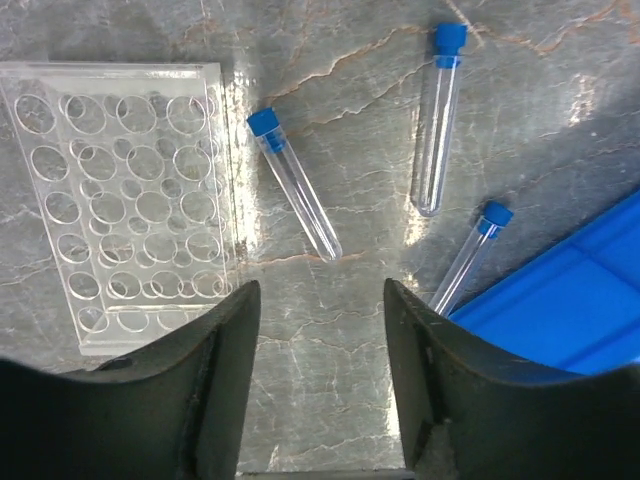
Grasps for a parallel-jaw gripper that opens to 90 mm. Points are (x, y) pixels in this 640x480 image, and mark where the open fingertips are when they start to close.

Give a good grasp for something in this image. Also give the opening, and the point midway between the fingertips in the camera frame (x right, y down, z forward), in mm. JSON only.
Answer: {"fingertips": [[407, 48], [484, 46]], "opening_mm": 34, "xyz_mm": [54, -86, 172]}

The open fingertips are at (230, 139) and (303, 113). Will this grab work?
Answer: Yes

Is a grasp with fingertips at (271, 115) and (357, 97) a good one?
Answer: No

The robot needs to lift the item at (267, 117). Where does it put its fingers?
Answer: [[243, 142], [293, 118]]

